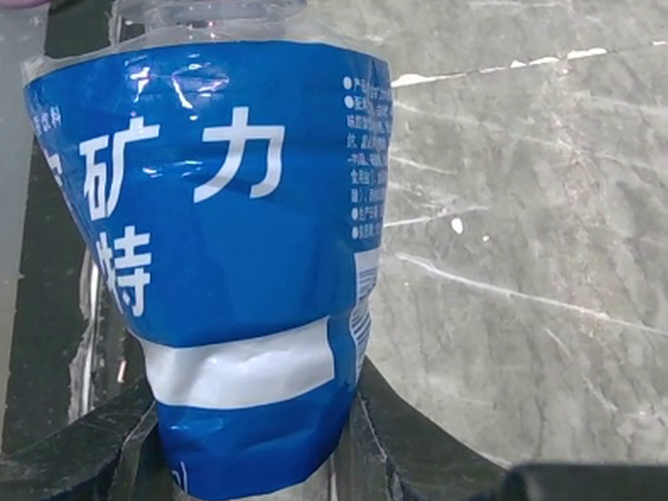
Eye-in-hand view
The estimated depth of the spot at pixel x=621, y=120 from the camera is 33.0 centimetres.
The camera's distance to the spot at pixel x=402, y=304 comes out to 32.6 centimetres.
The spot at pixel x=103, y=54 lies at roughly 9.0 centimetres from the camera.
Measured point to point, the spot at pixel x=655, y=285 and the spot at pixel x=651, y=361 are 3.4 centimetres apart.
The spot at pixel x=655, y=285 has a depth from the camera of 30.3 centimetres.
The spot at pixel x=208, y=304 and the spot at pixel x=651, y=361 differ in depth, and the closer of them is the spot at pixel x=208, y=304.
